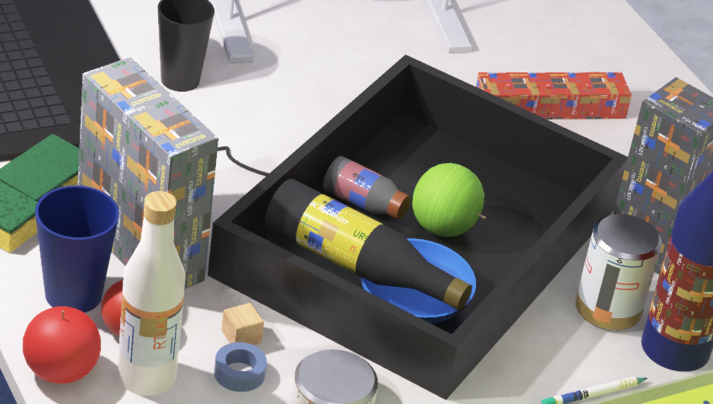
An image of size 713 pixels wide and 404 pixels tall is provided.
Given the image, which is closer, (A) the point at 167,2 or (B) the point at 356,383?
(B) the point at 356,383

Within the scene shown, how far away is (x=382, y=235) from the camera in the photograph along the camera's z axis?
2.181m

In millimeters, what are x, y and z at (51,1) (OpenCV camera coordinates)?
(-378, -249, 2583)

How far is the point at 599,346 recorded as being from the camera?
223.6 centimetres

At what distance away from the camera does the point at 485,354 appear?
220.2 cm

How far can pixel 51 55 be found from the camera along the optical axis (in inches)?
98.34

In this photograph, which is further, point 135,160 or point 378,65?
point 378,65

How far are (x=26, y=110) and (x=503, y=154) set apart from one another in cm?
55.9

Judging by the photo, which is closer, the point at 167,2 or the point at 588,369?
the point at 588,369

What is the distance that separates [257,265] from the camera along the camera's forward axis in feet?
7.205

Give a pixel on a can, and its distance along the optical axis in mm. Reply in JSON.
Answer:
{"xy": [618, 272], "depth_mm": 2200}

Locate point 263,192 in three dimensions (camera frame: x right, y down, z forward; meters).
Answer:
(-0.100, -0.010, 2.249)

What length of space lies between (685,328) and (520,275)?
181mm

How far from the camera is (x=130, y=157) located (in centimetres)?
215.0

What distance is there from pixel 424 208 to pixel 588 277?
0.200 m

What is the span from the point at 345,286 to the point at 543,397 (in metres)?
0.237

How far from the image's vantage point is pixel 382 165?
7.959ft

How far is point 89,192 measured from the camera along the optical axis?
2159 mm
